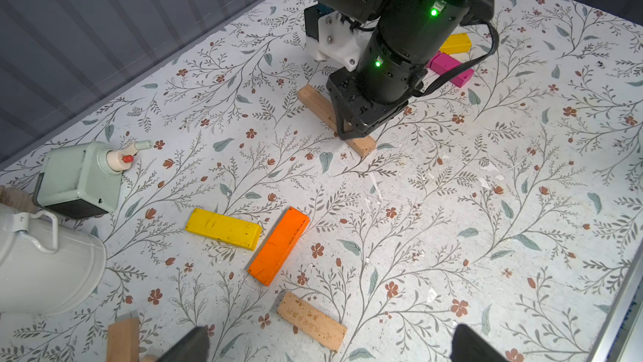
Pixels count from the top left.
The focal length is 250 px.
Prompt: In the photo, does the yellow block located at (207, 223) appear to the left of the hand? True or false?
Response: True.

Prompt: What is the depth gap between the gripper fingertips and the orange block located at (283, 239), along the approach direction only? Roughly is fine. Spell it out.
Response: Eighteen centimetres.

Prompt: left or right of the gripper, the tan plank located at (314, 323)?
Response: Left.

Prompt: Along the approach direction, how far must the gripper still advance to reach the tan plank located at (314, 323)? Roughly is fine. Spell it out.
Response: Eleven centimetres.

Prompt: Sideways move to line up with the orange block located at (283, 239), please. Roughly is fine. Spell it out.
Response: Left five centimetres.

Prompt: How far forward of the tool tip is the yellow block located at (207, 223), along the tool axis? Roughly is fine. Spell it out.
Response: Twenty centimetres.

